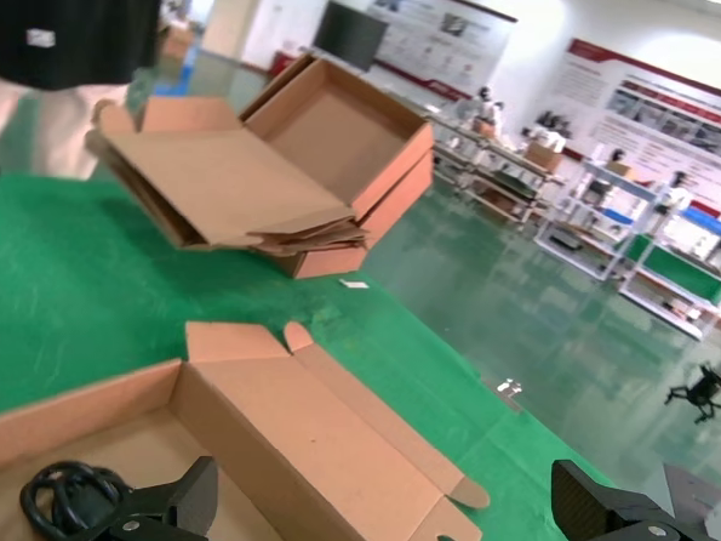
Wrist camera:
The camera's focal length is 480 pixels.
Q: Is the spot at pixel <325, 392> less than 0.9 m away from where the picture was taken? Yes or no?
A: yes
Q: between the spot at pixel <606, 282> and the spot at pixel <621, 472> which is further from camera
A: the spot at pixel <606, 282>
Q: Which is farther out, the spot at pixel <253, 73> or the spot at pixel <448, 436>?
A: the spot at pixel <253, 73>
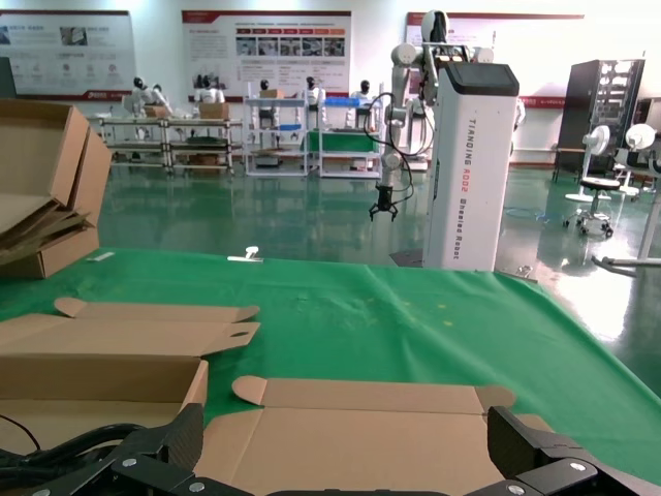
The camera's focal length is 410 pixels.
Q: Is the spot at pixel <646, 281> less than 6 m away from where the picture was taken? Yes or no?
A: yes
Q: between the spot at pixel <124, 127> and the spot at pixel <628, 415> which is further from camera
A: the spot at pixel <124, 127>
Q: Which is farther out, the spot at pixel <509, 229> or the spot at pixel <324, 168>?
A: the spot at pixel <324, 168>
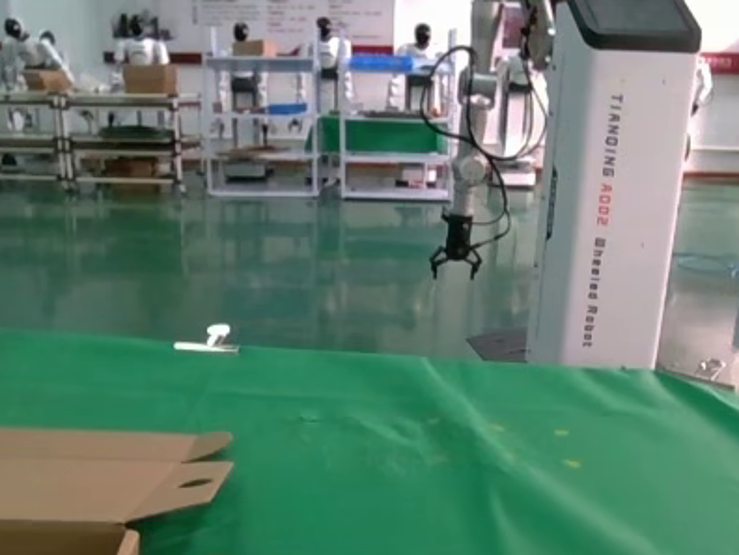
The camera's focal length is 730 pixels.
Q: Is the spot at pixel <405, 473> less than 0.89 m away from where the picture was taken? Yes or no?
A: yes
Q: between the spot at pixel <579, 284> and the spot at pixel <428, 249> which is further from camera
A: the spot at pixel <428, 249>
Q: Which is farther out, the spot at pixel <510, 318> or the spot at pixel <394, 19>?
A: the spot at pixel <394, 19>
